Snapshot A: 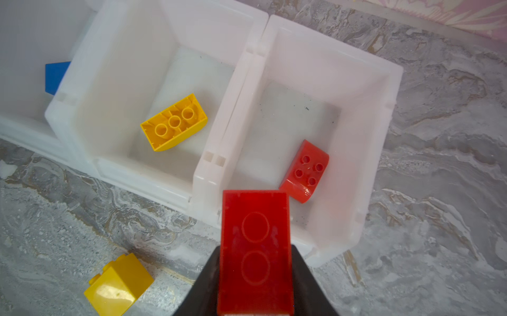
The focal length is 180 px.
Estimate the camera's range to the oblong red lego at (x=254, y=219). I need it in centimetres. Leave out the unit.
8.2
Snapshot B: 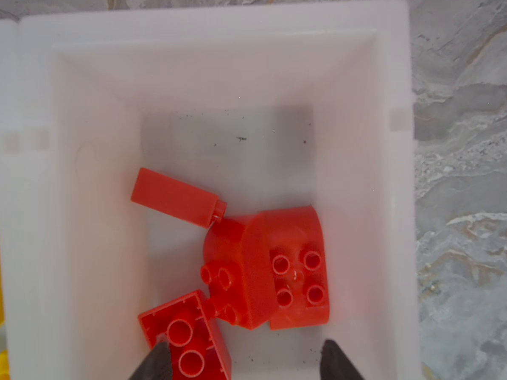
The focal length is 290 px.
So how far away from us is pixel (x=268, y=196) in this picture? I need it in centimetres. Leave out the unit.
16.6
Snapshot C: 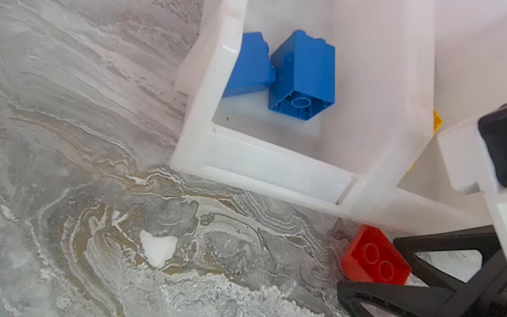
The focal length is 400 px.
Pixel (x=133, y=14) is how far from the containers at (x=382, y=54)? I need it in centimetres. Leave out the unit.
15.3
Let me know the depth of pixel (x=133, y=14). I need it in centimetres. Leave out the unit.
25.2
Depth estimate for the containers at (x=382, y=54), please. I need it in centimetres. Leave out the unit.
25.7
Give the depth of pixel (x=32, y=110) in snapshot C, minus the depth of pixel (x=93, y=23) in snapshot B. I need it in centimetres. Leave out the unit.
12.6
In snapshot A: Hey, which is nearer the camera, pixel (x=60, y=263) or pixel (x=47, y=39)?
pixel (x=60, y=263)
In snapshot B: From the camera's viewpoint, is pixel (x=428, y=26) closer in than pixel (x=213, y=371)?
No
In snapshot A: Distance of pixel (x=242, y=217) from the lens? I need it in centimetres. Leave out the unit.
8.2
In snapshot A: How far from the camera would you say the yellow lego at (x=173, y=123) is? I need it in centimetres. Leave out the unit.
19.6
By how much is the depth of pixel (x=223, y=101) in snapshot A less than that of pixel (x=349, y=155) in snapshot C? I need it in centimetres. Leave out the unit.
11.6
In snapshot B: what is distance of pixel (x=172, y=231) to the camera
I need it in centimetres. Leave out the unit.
16.4
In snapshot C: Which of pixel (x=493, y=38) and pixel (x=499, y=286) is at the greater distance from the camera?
pixel (x=493, y=38)
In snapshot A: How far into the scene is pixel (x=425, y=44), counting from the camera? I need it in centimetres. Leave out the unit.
24.1
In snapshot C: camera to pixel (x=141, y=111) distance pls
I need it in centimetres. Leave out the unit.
23.8
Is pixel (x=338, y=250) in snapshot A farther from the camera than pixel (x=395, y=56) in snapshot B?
Yes
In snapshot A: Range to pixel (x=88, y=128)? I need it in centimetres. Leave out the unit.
14.8
